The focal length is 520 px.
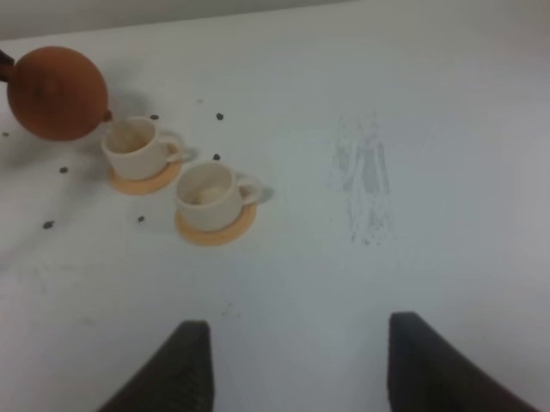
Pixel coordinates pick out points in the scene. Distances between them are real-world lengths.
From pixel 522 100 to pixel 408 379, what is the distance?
19.22 inches

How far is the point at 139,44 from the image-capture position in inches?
26.65

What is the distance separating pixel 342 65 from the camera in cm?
59.1

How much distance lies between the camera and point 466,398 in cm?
8.0

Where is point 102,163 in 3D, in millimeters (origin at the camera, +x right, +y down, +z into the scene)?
(-175, -47, 534)

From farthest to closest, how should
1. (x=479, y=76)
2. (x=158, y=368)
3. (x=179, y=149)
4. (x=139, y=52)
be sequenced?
(x=139, y=52)
(x=479, y=76)
(x=179, y=149)
(x=158, y=368)

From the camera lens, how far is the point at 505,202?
43.6 centimetres

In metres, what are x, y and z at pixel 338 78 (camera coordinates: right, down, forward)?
(0.072, -0.146, 0.577)

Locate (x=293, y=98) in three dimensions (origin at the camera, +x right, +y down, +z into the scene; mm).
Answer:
(22, -122, 565)

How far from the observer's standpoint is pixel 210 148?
0.528 m

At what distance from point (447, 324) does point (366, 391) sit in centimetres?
7.7

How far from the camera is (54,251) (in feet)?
1.525

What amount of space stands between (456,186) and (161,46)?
1.361 ft

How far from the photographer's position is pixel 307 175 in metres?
0.487

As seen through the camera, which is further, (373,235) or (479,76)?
(479,76)

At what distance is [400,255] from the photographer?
41.5 cm

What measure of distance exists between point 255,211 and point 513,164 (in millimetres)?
232

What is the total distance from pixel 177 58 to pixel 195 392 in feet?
1.951

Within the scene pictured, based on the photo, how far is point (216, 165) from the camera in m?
0.457

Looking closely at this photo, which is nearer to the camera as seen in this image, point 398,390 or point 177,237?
point 398,390

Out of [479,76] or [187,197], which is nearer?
[187,197]

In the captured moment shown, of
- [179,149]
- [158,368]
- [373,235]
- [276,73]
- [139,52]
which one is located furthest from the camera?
[139,52]

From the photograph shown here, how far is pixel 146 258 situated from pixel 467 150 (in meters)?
0.306
